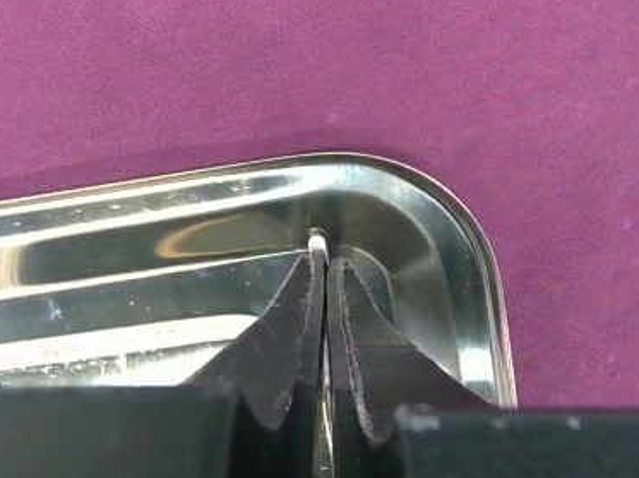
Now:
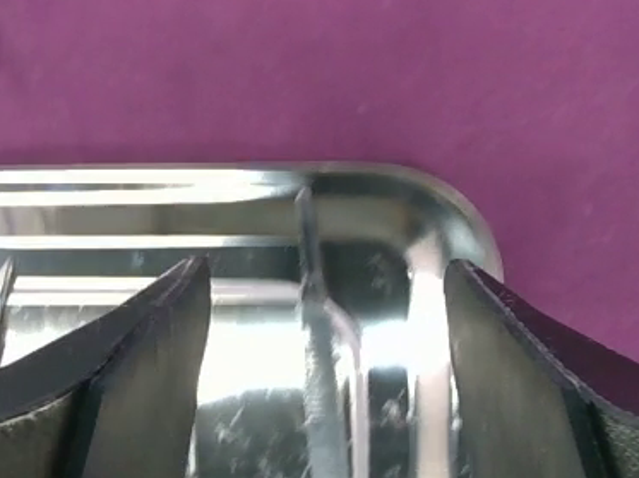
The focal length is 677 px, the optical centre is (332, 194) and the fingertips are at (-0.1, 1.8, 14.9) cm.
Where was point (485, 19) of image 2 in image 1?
out of view
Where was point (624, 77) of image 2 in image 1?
out of view
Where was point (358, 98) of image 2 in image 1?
[327, 103]
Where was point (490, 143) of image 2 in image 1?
[499, 146]
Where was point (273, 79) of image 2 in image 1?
[218, 86]
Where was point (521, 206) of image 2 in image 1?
[541, 221]
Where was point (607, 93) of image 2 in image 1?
out of view
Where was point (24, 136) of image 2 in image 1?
out of view
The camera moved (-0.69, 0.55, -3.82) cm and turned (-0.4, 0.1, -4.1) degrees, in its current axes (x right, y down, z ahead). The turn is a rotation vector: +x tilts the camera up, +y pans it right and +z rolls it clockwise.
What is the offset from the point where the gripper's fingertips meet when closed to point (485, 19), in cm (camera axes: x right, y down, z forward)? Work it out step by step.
In image 1: out of view, so can't triangulate
Depth ≈ 17.8 cm
Right of the camera = (x - centre x) × depth / focal length = (485 - 332) × 17.8 / 677 = 4.0 cm
Down from the camera = (y - centre y) × depth / focal length = (19 - 194) × 17.8 / 677 = -4.6 cm
From the fingertips = (right, down, depth) - fingertips = (4.0, -4.6, 17.8) - (-0.1, 1.8, 14.9) = (4.1, -6.4, 2.9) cm
Would the fingertips close on that exact spot? no
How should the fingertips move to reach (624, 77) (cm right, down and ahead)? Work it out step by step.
In image 1: out of view, so can't triangulate
Depth ≈ 17.9 cm
Right of the camera = (x - centre x) × depth / focal length = (624 - 332) × 17.9 / 677 = 7.7 cm
Down from the camera = (y - centre y) × depth / focal length = (77 - 194) × 17.9 / 677 = -3.1 cm
From the fingertips = (right, down, depth) - fingertips = (7.7, -3.1, 17.9) - (-0.1, 1.8, 14.9) = (7.8, -4.9, 3.0) cm
Would the fingertips close on that exact spot? no
